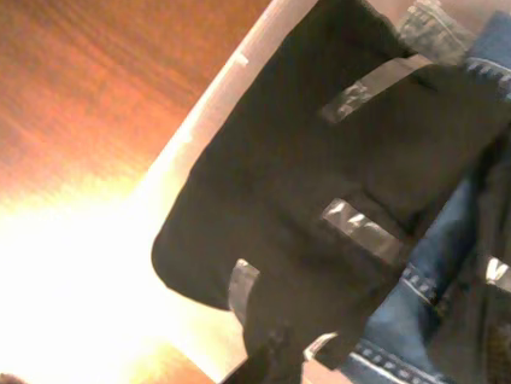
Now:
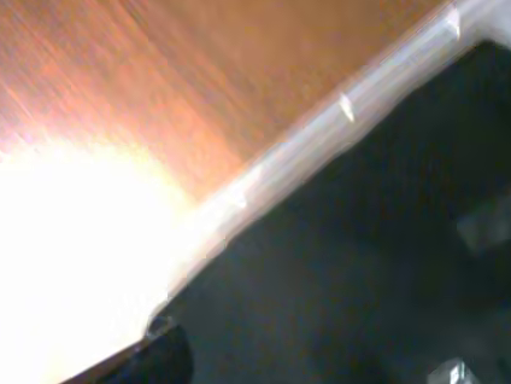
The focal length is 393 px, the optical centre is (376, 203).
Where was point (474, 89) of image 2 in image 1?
[328, 23]
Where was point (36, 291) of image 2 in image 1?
[86, 280]
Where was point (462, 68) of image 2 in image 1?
[317, 11]
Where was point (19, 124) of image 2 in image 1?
[41, 158]
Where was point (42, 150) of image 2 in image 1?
[63, 173]
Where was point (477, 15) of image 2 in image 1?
out of view
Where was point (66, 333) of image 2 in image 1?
[116, 305]
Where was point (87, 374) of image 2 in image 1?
on the gripper
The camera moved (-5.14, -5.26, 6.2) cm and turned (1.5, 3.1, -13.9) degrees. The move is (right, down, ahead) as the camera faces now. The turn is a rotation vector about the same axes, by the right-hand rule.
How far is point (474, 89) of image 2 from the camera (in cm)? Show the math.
Same point in image 1: (328, 23)
Lens distortion: small
Without the rotation = (328, 23) rotated by (-1.5, -3.1, 13.9) degrees = (350, 26)
Parallax in x = 350 − 474 = -124 px
Pixels from centre = 350 − 376 = -26 px
Depth = (focal length × move right − pixels from centre × move ahead) ÷ parallax = (393 × (-5.14) − (-26) × 6.2) ÷ (-124) = (-2020.02 − (-161.2)) ÷ (-124) = -1858.82 ÷ (-124) = 15.0 cm
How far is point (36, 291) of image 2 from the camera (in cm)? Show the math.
Same point in image 1: (86, 280)
Lens distortion: small
Without the rotation = (86, 280) rotated by (-1.5, -3.1, 13.9) degrees = (39, 216)
Parallax in y = 216 − 291 = -75 px
Pixels from centre = 216 − 203 = 13 px
Depth = (focal length × move down − pixels from centre × move ahead) ÷ parallax = (393 × (-5.26) − 13 × 6.2) ÷ (-75) = (-2067.18 − 80.6) ÷ (-75) = -2147.78 ÷ (-75) = 28.6 cm
